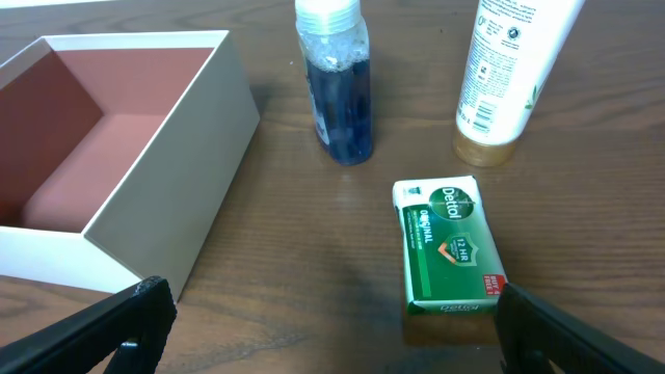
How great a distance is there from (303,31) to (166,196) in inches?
5.21

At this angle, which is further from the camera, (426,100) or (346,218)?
(426,100)

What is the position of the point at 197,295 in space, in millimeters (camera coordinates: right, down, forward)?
(-87, 73, 223)

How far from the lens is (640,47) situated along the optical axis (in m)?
0.33

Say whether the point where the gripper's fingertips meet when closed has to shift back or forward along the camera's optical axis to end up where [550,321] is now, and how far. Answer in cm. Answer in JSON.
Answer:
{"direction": "back", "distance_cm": 2.3}

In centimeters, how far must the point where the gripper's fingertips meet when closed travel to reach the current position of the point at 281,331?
12.2

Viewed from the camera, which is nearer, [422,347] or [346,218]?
[422,347]

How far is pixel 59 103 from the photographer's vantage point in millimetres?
321

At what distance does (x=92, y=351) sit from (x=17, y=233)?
148mm

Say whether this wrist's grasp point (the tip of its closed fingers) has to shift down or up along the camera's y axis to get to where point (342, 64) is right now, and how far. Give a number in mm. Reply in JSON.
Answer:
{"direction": "up", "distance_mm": 112}

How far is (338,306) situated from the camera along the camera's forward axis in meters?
0.21

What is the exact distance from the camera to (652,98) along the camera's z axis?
282mm

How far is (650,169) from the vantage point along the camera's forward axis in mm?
239

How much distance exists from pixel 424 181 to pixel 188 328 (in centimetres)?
17.7

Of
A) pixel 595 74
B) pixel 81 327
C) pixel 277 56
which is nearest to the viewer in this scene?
pixel 81 327

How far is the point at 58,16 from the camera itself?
0.56 metres

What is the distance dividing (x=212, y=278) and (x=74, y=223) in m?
0.14

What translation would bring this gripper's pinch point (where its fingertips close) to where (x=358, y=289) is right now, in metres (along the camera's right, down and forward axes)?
(0.019, 0.030, 0.117)

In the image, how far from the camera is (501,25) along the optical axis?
188 millimetres

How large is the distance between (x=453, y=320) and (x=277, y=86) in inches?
10.85

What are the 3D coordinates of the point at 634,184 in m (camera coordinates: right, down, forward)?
(0.213, -0.001, 0.233)

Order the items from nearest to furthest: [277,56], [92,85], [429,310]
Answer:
[429,310] < [92,85] < [277,56]

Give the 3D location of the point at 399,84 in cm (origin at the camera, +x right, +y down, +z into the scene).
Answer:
(7.0, -10.0, 33.5)

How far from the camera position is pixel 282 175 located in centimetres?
27.9

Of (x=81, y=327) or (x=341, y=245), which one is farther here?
(x=341, y=245)

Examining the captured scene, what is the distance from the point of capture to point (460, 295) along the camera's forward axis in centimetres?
17.2

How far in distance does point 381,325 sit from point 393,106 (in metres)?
0.20
